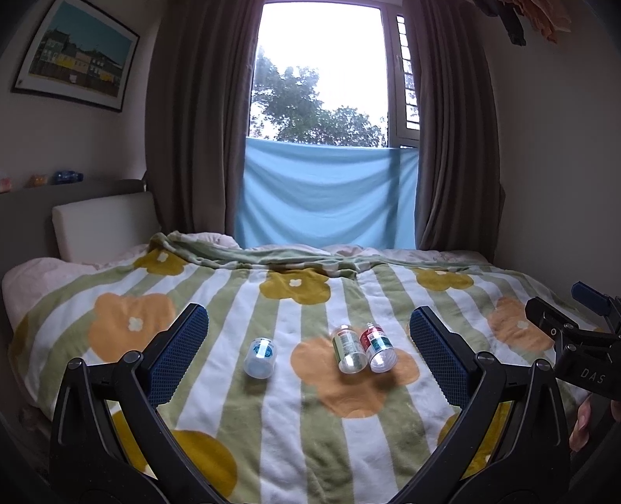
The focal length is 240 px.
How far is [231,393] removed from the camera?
37.3 cm

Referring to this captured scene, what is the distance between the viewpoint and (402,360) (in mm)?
473

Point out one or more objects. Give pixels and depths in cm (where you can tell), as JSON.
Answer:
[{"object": "bed", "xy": [114, 295], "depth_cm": 50.2}, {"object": "pale padded headboard", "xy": [98, 224]}, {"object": "striped blanket", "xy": [310, 408], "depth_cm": 36.1}]

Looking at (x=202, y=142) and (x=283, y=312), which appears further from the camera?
(x=202, y=142)

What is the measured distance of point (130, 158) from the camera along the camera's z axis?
958 millimetres

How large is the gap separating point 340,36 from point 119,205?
64.14 inches

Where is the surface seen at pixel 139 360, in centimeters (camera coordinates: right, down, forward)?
(-6.2, 4.1, 6.5)

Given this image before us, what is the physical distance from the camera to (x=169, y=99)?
3.099 feet

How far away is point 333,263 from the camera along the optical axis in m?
0.897

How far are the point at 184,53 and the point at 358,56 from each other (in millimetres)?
1084

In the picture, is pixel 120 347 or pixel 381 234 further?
pixel 381 234

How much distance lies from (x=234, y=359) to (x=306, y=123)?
4.201 ft

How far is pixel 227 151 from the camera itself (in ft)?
3.586

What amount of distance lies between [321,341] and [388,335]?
175 millimetres

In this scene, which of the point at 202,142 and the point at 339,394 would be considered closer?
the point at 339,394

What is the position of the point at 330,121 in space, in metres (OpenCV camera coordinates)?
(0.119, -0.771, 1.276)

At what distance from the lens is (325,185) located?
132.6 centimetres

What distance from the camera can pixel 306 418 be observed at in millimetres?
338
